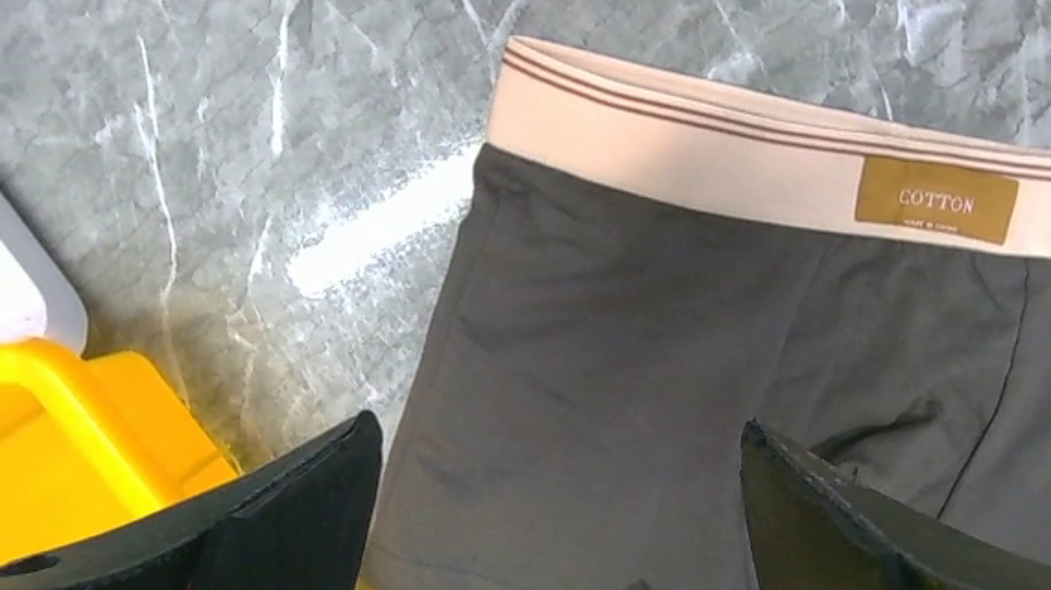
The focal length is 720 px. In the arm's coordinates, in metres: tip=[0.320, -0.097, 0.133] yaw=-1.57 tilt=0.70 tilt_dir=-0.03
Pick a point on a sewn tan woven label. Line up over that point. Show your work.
Sewn tan woven label: at (937, 200)
Spot straight below the gripper: (567, 338)
Error right in the image ~ 0.134 m
Error up in the image ~ 0.052 m
Image right, in the arm's axes = (cos(yaw), sin(yaw)) = (cos(-1.57), sin(-1.57)) = (0.001, -1.000)
Image up, in the arm's axes = (-sin(yaw), cos(yaw)) = (1.000, 0.001)
Move = error right * image right + error up * image up = 0.134 * (0.001, -1.000) + 0.052 * (1.000, 0.001) = (0.052, -0.134) m
Target = tip + move = (0.320, -0.097) + (0.052, -0.134) = (0.372, -0.231) m
Distance to move = sqrt(0.052**2 + (-0.134)**2) = 0.144 m
Lined up before the move (within 0.02 m)? 0.144 >= 0.02, so no
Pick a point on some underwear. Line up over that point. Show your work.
Underwear: at (701, 382)
Spot straight below the gripper: (567, 338)
Error right in the image ~ 0.051 m
Error up in the image ~ -0.016 m
Image right, in the arm's axes = (cos(yaw), sin(yaw)) = (cos(-1.57), sin(-1.57)) = (0.001, -1.000)
Image up, in the arm's axes = (-sin(yaw), cos(yaw)) = (1.000, 0.001)
Move = error right * image right + error up * image up = 0.051 * (0.001, -1.000) + (-0.016) * (1.000, 0.001) = (-0.016, -0.051) m
Target = tip + move = (0.320, -0.097) + (-0.016, -0.051) = (0.304, -0.148) m
Distance to move = sqrt((-0.016)**2 + (-0.051)**2) = 0.053 m
Lined up before the move (within 0.02 m)? 0.053 >= 0.02, so no
